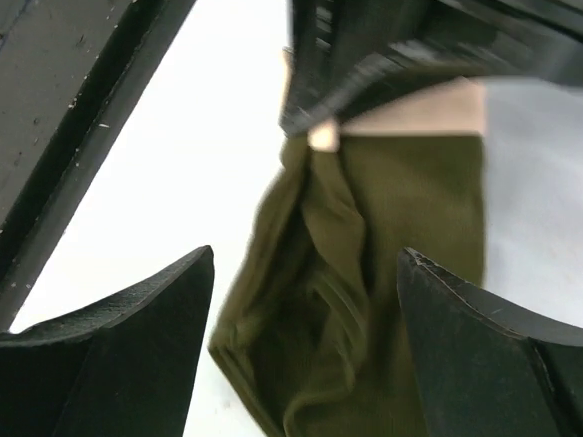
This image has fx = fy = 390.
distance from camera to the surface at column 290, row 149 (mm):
177
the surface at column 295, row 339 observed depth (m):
0.201
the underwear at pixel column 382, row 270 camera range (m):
0.175
